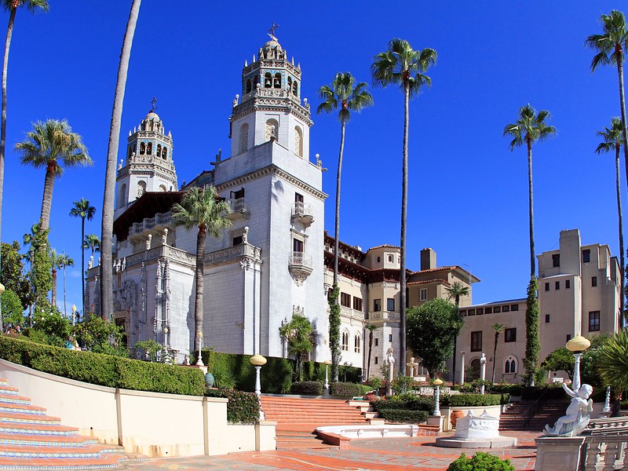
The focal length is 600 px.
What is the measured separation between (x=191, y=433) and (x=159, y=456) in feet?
5.00

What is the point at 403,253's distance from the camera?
38812mm

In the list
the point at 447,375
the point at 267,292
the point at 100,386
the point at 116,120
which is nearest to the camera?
the point at 100,386

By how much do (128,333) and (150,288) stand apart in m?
3.57

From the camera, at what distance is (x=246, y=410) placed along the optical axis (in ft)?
69.7

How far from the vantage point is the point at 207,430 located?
1939 cm

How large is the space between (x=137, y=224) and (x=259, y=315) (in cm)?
1773

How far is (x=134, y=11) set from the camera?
23.9 m

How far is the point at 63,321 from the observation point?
2131 centimetres

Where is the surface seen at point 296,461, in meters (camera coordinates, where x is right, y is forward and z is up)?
(-0.55, 18.67, -7.01)

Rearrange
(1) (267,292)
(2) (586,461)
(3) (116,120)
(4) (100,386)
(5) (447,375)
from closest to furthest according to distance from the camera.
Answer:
(2) (586,461) < (4) (100,386) < (3) (116,120) < (1) (267,292) < (5) (447,375)

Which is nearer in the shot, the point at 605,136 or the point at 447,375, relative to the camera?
the point at 605,136

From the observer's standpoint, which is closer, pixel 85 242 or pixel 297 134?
pixel 297 134

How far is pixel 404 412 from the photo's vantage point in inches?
1307

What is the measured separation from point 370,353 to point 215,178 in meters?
23.3

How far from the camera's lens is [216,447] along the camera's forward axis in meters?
19.6

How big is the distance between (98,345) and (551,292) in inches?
1815

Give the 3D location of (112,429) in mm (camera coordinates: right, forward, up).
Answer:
(-5493, 16406, -5279)

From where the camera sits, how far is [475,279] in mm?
70812

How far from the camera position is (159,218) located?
5012 cm

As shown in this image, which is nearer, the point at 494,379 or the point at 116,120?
the point at 116,120

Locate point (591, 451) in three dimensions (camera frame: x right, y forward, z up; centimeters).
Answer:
(570, 1236, -444)

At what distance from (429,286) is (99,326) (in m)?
47.6
